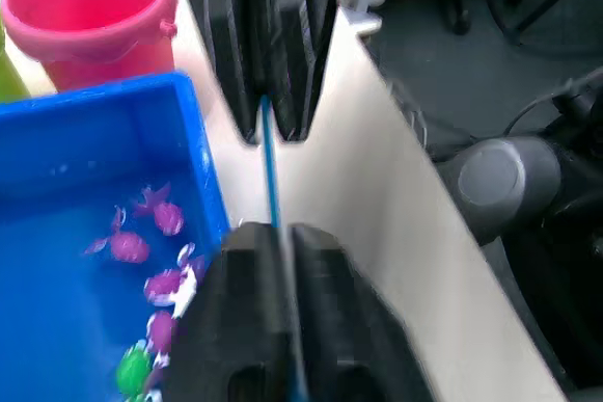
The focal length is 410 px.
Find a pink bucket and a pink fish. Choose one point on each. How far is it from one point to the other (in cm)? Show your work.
Pink bucket: at (110, 39), depth ≈ 24.1 cm
Pink fish: at (168, 215), depth ≈ 24.6 cm
Gap across the image ≈ 11.0 cm
Depth gap = 24.6 - 24.1 = 0.5 cm
Total distance = sqrt(gap across the image^2 + depth gap^2) = sqrt(11.0^2 + 0.5^2) = 11.0 cm
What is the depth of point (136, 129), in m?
0.24
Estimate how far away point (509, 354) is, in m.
0.23
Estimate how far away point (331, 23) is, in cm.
9.6
